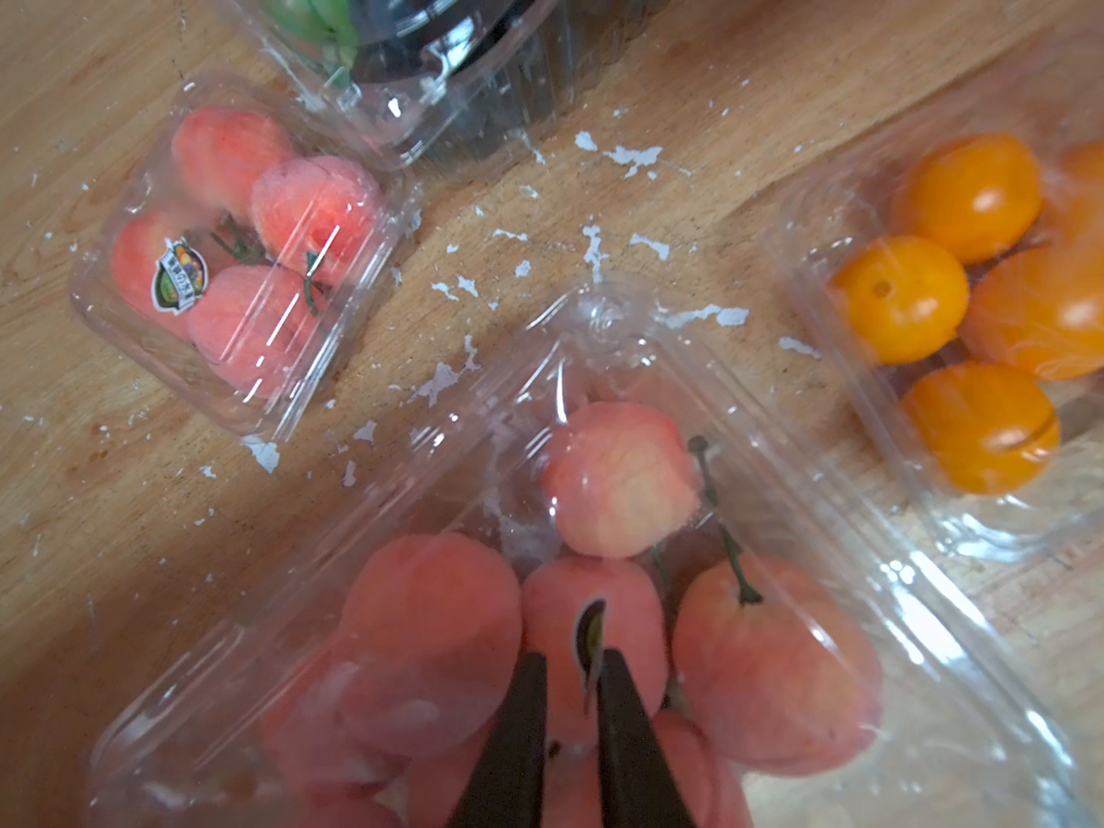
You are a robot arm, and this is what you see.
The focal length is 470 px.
Estimate the distance between the camera and the round printed label. [centimeters] Answer in JSON. -> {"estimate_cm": 15.9}
How much jaw opening does the round printed label require? [centimeters] Answer in JSON. -> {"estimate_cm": 1.8}
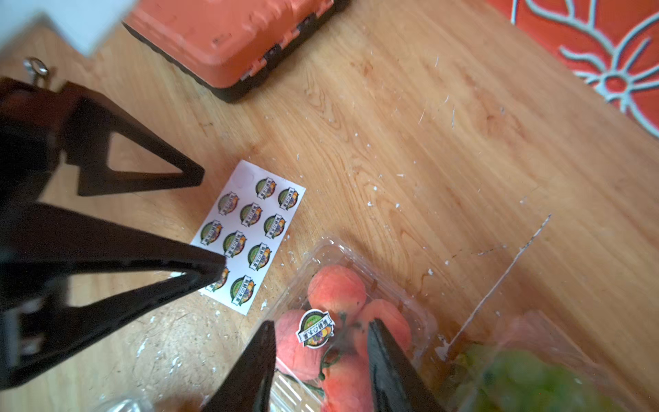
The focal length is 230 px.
Estimate the distance between the camera and the small peach box. [centimeters] Answer in JSON. -> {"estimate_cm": 16.6}
How much jaw opening does the round sticker require? [centimeters] Answer in JSON. -> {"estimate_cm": 2.4}
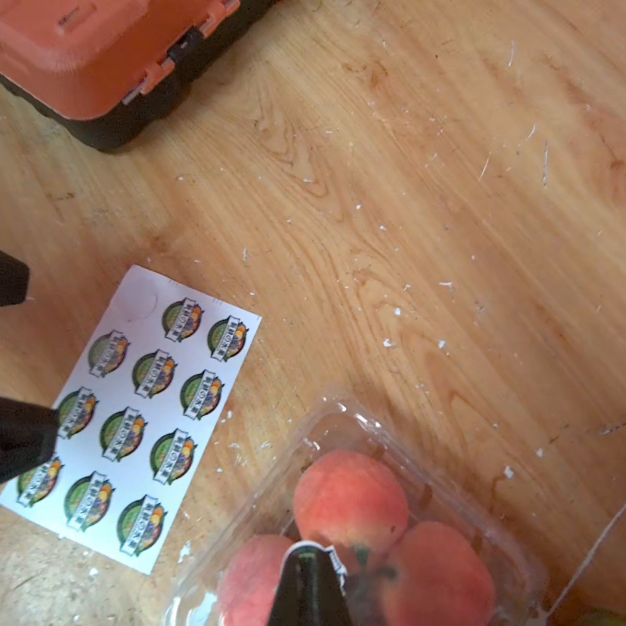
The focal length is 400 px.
Estimate the distance between the camera and the sticker sheet. [centimeters] Answer in JSON. -> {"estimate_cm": 19.2}
How much jaw opening does the sticker sheet require? [centimeters] Answer in JSON. -> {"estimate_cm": 7.6}
